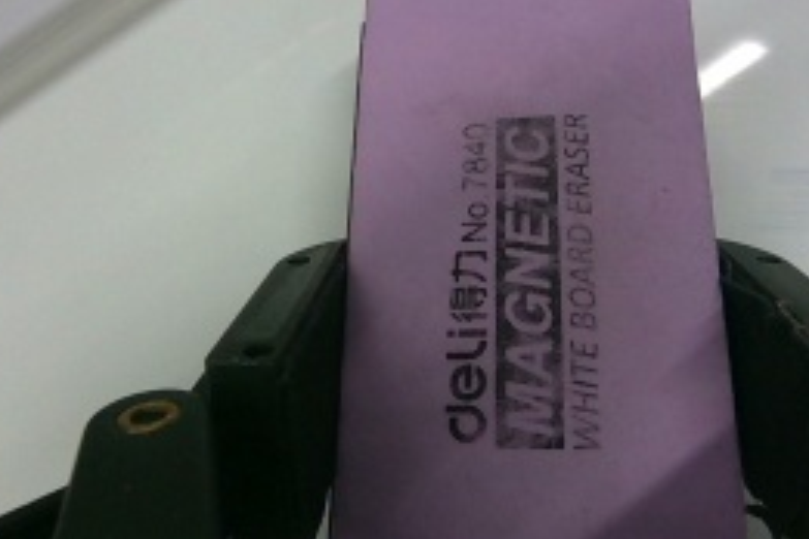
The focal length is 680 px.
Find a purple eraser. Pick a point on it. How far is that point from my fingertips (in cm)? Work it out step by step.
Where the fingertips would meet: pixel (519, 314), depth ≈ 11.4 cm
Purple eraser: pixel (540, 497), depth ≈ 7.6 cm
Ahead = object depth − fingertip depth = 7.6 − 11.4 = -3.8 cm
Right of the fingertips ≈ -0.1 cm
Down from the fingertips ≈ 1.8 cm
Straight-line distance = √(ahead² + right² + down²) = √((-3.8)² + (-0.1)² + 1.8²) = 4.2 cm
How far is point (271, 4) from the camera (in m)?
0.148
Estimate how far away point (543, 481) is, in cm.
7.7
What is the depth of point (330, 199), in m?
0.132
